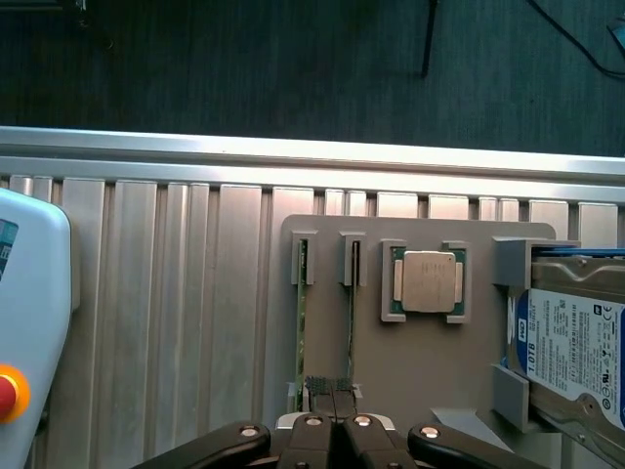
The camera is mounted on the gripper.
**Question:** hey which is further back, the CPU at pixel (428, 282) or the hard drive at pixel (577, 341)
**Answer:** the CPU

